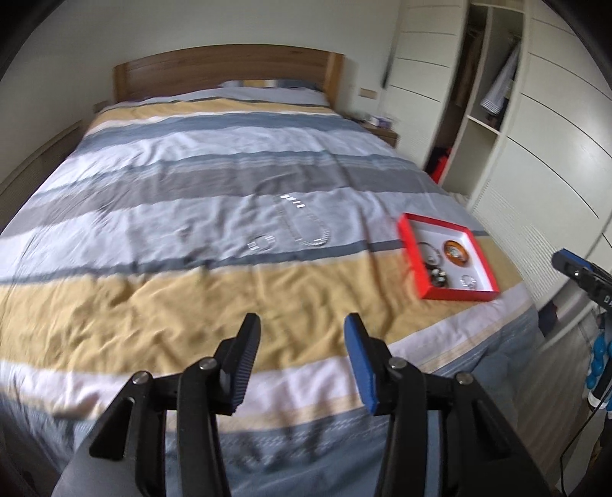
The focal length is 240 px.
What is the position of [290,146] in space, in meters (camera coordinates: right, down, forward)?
(-0.043, -0.387, 0.757)

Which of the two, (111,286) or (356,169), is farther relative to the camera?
(356,169)

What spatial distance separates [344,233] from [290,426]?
1.156 feet

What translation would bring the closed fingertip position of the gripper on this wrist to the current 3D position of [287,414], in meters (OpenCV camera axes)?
(-0.017, 0.146, 0.096)

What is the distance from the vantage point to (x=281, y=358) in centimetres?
27.3

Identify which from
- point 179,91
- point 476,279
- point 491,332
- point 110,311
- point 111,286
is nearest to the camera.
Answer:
point 110,311

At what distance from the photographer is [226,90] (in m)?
1.216

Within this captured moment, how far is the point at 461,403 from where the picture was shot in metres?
0.051

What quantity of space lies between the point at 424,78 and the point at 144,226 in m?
1.978

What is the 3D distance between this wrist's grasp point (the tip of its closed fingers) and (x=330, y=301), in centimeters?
22.7

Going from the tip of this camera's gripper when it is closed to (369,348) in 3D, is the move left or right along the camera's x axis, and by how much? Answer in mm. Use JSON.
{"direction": "right", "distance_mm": 26}

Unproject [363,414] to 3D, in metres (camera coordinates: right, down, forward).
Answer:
(0.074, 0.194, 0.237)

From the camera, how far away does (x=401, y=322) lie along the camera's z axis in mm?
342

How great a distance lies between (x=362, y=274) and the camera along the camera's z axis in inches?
15.40

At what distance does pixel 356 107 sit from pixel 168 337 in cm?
225.2

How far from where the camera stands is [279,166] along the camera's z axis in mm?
625

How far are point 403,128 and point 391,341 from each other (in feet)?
6.256

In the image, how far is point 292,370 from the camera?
26.7 cm

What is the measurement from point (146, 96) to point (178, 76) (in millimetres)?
291

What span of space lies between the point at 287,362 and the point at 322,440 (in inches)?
4.37

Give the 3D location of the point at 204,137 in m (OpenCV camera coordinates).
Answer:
(-0.388, -0.470, 0.775)

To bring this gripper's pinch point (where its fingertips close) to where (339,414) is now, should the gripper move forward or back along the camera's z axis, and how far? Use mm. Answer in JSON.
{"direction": "forward", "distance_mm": 104}

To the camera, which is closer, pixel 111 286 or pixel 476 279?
pixel 111 286

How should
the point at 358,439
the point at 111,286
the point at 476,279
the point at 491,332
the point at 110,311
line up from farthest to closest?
the point at 476,279, the point at 491,332, the point at 111,286, the point at 110,311, the point at 358,439

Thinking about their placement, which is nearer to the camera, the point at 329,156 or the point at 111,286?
the point at 111,286

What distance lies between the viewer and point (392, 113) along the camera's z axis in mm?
1702

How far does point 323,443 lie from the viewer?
0.212 metres
